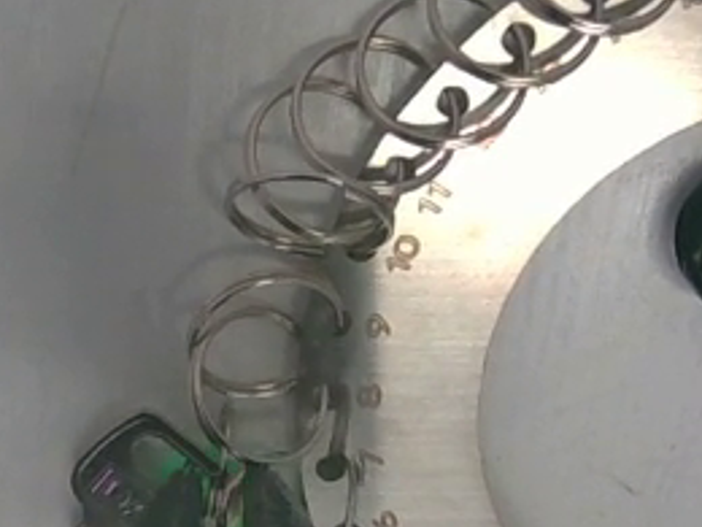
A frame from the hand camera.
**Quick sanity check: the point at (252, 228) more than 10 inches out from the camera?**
No

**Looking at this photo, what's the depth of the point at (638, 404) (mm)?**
161 millimetres

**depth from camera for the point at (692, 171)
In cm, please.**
15.4 centimetres

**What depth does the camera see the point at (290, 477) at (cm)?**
15.6 centimetres

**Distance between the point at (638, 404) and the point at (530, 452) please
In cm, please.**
1.7 centimetres

